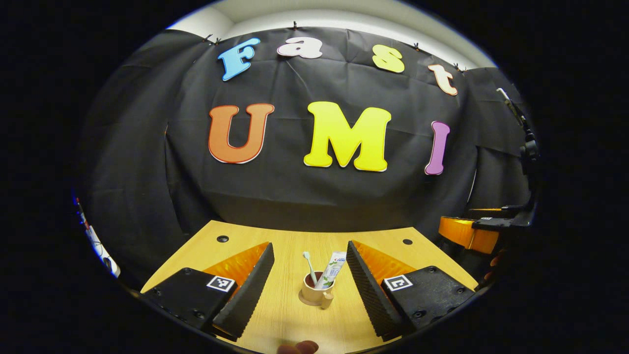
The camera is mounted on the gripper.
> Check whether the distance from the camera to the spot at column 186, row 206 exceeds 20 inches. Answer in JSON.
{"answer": true}
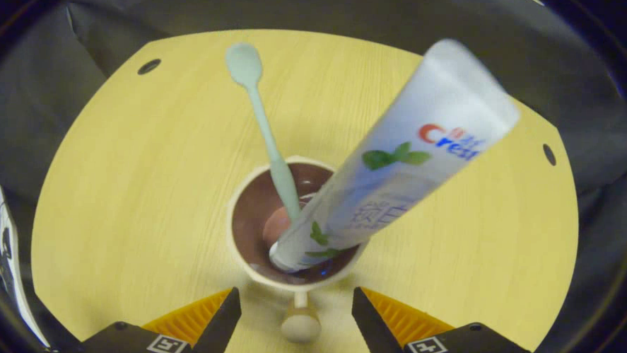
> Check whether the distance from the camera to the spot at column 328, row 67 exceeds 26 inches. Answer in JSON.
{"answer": false}
